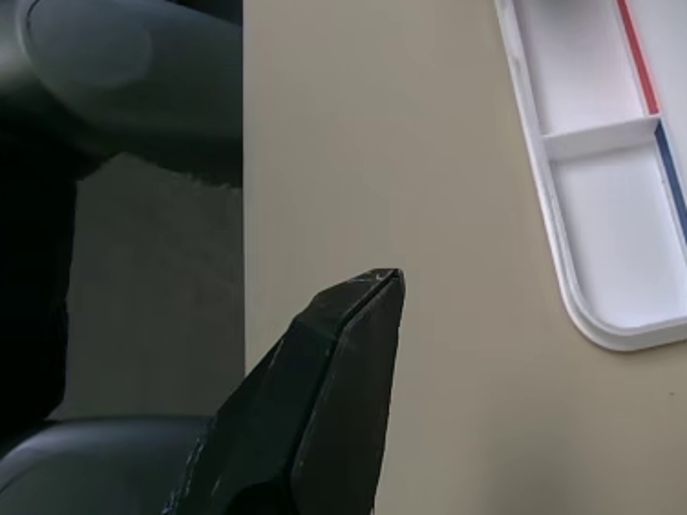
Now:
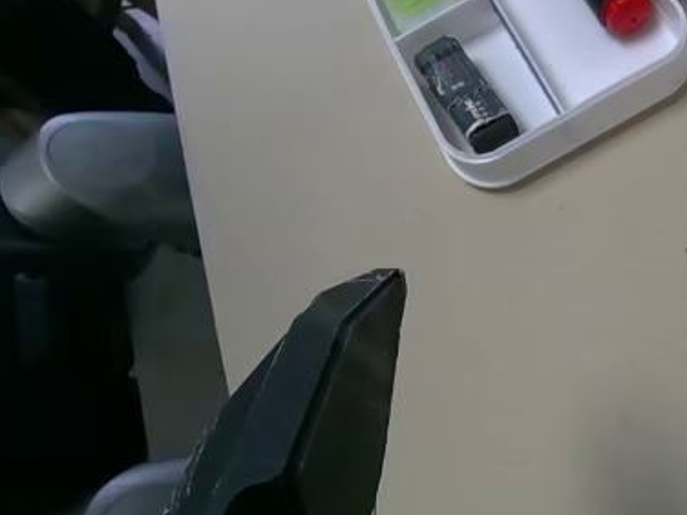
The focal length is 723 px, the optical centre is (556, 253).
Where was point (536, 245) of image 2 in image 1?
[641, 436]
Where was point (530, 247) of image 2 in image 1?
[634, 436]
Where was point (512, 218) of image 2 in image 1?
[621, 393]
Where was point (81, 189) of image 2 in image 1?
[55, 74]
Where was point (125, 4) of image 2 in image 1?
out of view
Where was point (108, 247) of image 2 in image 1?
[68, 143]
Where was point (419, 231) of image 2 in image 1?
[514, 372]
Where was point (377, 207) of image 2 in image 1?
[470, 324]
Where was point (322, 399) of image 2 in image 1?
on the gripper
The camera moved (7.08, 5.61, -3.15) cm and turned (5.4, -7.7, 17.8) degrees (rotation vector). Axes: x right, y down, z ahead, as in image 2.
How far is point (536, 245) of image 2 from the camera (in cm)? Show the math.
In image 1: (641, 436)
Lens distortion: small
Corrected for the turn = (641, 436) rotated by (-5.4, 7.7, -17.8) degrees = (811, 464)
Parallax in x = 811 - 536 = 275 px
Pixels from centre = 811 - 556 = 255 px
Depth = (focal length * move right - pixels from centre * move ahead) / parallax = (723 * 7.08 - 255 * (-3.15)) / 275 = (5118.84 - (-803.25)) / 275 = 5922.09 / 275 = 21.5 cm
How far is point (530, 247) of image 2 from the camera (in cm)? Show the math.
In image 1: (634, 436)
Lens distortion: small
Corrected for the turn = (634, 436) rotated by (-5.4, 7.7, -17.8) degrees = (803, 466)
Parallax in x = 803 - 530 = 273 px
Pixels from centre = 803 - 556 = 247 px
Depth = (focal length * move right - pixels from centre * move ahead) / parallax = (723 * 7.08 - 247 * (-3.15)) / 273 = (5118.84 - (-778.05)) / 273 = 5896.89 / 273 = 21.6 cm
